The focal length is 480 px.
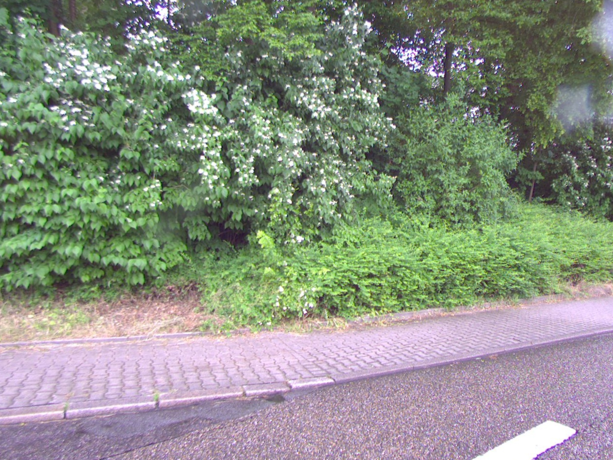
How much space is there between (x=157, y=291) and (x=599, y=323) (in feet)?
22.0

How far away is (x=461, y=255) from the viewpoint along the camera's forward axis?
8.05 meters

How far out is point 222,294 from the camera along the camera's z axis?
684cm

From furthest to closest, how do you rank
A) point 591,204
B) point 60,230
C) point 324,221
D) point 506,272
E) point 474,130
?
point 591,204
point 474,130
point 506,272
point 324,221
point 60,230

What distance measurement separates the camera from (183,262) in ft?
24.5

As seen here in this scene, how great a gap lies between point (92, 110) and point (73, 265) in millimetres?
2047

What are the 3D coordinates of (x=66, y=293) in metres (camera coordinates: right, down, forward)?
(-3.29, 0.84, 6.74)

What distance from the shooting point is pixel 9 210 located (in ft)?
19.8

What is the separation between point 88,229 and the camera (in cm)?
625

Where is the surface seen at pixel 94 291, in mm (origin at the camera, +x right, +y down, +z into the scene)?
(-2898, 813, 6720)

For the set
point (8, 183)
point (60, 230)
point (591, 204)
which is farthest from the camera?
point (591, 204)

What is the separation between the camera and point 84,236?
628 centimetres

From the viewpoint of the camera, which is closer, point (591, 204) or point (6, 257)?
point (6, 257)

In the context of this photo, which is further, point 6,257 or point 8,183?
point 6,257

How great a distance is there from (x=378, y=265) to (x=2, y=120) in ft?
16.9

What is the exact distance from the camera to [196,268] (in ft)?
24.4

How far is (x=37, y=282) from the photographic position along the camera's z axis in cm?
636

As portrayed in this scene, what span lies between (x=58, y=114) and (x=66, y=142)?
0.38 m

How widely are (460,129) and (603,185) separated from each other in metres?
6.30

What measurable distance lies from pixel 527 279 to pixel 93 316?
7.20 metres

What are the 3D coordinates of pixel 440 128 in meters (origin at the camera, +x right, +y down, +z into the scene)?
(2.42, -1.76, 8.63)

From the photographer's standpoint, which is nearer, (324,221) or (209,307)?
(209,307)

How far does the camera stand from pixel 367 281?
7150 millimetres
